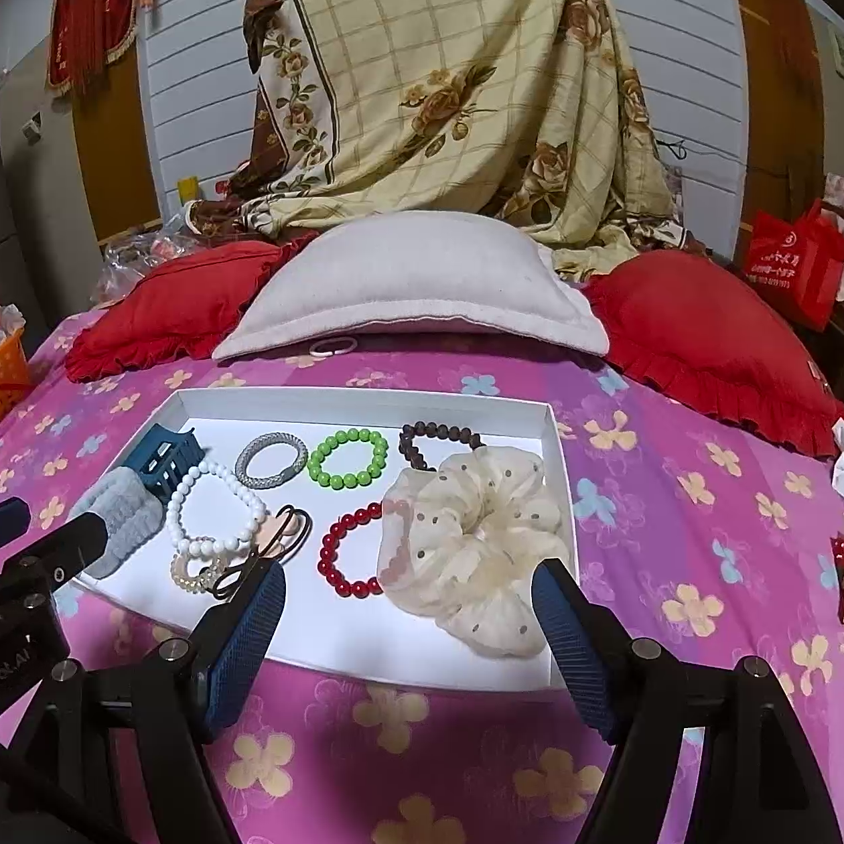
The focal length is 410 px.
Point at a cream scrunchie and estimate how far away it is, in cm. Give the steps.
Location: (471, 528)
Edge pixels: (382, 542), (568, 556)
Apparent span = sqrt((568 - 382)**2 + (556 - 542)**2) = 187 px
Physical span ~ 9.8 cm
Depth = focal length * physical span / apparent span = 410 * 9.8 / 187 = 21.5 cm
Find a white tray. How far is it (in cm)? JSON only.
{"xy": [325, 631], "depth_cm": 21.1}
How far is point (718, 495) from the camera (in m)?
0.255
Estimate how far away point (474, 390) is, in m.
0.371
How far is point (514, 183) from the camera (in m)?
0.742
